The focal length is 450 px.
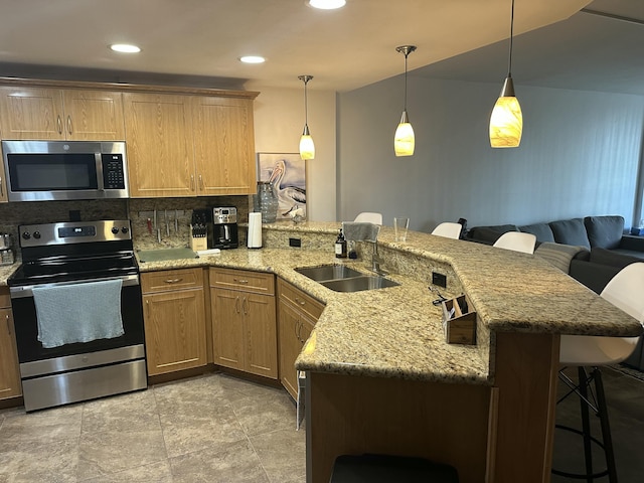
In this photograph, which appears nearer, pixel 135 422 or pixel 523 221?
pixel 135 422

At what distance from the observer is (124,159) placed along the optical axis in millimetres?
3328

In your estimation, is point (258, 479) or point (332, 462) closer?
point (332, 462)

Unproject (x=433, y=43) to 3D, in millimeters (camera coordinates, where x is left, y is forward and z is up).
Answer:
(-666, 2682, 1184)

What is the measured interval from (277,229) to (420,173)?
2.34m

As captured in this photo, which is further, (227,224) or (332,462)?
(227,224)

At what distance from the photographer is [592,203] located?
22.6ft

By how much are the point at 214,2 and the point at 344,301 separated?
1.50 meters

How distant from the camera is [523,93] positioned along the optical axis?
599cm

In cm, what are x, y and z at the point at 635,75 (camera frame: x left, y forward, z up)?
(-369, 528, 195)

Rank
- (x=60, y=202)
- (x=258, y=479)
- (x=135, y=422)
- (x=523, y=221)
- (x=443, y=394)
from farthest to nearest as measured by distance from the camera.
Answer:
(x=523, y=221)
(x=60, y=202)
(x=135, y=422)
(x=258, y=479)
(x=443, y=394)

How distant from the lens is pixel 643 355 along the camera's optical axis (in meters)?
3.29

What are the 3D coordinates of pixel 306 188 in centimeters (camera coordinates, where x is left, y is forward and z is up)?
(15, 437, 52)

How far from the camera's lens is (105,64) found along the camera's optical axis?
124 inches

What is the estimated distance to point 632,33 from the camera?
11.5 ft

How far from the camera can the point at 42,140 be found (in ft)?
10.2

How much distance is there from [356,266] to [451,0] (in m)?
1.70

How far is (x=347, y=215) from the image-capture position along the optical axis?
4.90 metres

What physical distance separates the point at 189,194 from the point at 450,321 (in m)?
2.54

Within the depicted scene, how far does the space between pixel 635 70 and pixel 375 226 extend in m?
4.10

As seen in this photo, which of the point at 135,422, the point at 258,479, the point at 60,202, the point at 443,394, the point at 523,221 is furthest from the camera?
the point at 523,221

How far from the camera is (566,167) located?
6.52 m

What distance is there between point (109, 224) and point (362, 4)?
2.56 metres
